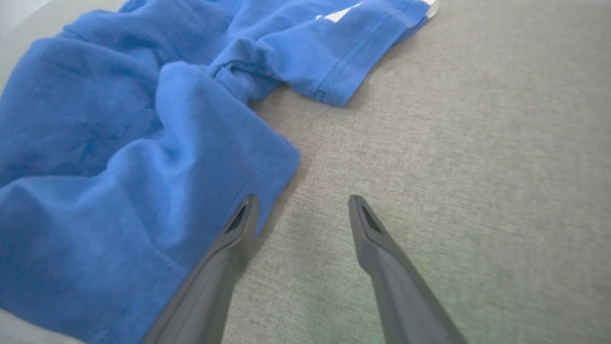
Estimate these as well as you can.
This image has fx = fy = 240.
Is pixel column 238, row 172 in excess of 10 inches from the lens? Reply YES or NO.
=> NO
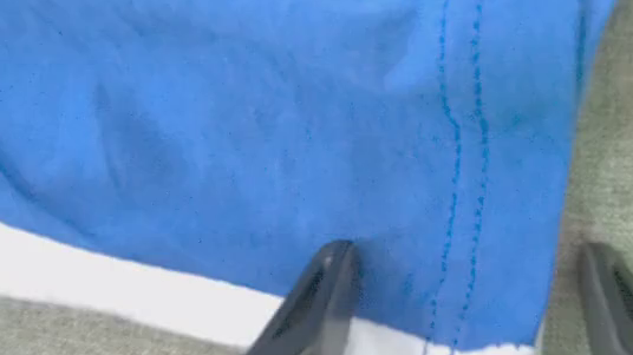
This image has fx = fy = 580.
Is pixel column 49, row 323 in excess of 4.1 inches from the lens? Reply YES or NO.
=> YES
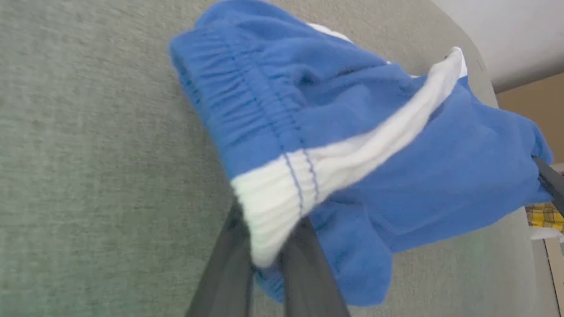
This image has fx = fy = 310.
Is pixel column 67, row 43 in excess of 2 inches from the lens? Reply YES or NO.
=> YES
